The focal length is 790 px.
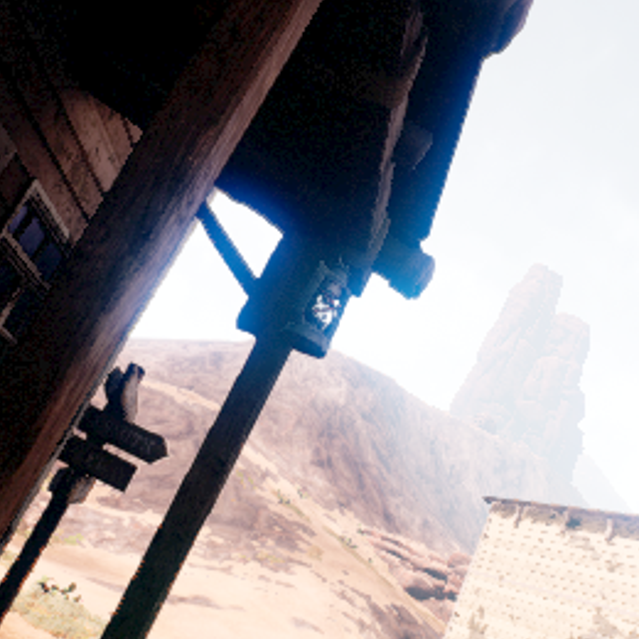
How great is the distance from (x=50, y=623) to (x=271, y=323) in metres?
11.0

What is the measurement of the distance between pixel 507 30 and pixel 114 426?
638 cm

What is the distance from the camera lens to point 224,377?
6213 cm

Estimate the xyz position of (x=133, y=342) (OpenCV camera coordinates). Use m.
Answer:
(-17.05, 2.10, 72.88)

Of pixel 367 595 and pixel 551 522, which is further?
pixel 367 595

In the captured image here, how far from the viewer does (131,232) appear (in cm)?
172

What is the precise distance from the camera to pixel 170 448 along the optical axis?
1801 inches

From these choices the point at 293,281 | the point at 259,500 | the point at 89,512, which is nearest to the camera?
the point at 293,281

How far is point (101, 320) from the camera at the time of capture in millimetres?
1651

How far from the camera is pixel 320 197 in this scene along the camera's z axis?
4.09 m

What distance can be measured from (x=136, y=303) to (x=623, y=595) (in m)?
18.8

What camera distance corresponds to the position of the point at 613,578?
721 inches

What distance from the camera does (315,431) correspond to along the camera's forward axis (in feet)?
196

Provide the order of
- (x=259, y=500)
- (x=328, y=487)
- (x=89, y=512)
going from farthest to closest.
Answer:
(x=328, y=487)
(x=259, y=500)
(x=89, y=512)

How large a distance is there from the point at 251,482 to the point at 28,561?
126ft

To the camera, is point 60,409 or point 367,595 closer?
point 60,409

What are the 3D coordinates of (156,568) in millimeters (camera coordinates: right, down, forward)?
(-736, 1125, 3603)

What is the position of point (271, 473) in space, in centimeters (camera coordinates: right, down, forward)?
(-296, 956, 4948)

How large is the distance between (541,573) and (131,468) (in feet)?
50.6

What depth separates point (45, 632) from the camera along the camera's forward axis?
41.4 ft

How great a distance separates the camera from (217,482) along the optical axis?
3.74 m

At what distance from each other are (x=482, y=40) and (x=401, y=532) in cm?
5959

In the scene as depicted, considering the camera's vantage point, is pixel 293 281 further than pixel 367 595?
No
